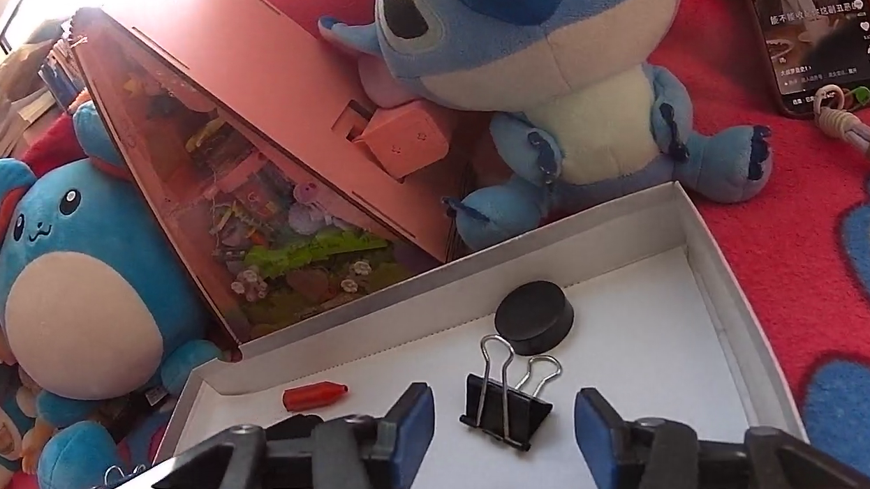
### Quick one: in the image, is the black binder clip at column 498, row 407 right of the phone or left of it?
Left

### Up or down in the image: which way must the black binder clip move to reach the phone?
Up

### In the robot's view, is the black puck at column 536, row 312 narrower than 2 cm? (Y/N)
N

